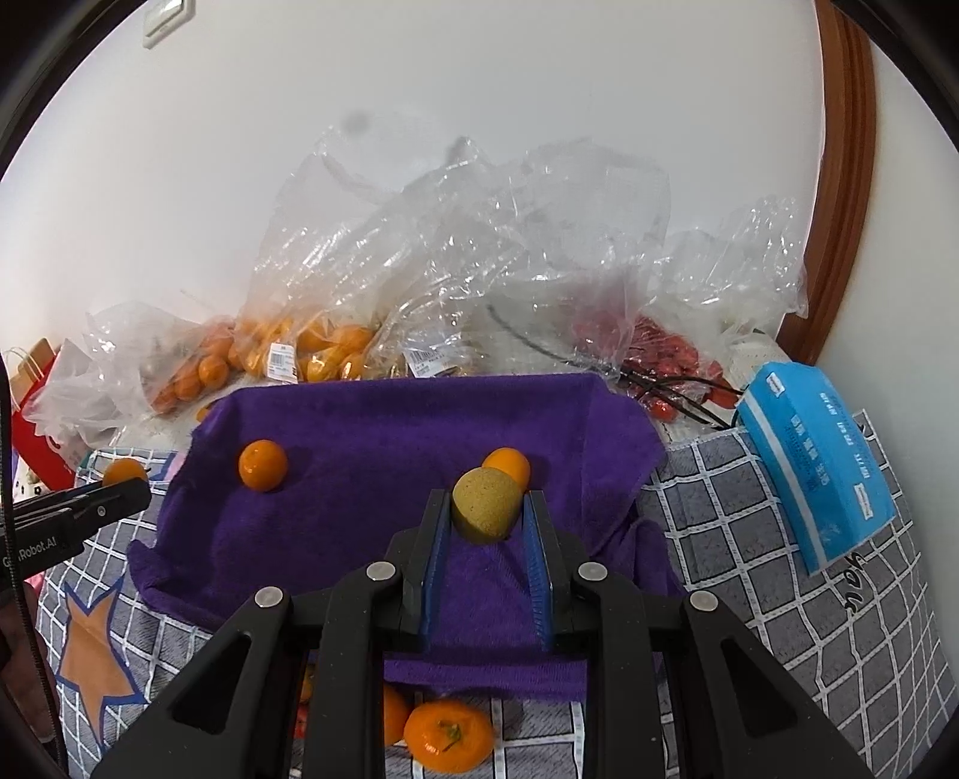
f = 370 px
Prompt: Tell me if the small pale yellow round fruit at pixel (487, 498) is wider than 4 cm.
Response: No

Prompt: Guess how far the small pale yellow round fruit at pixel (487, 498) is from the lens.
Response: 4.5 in

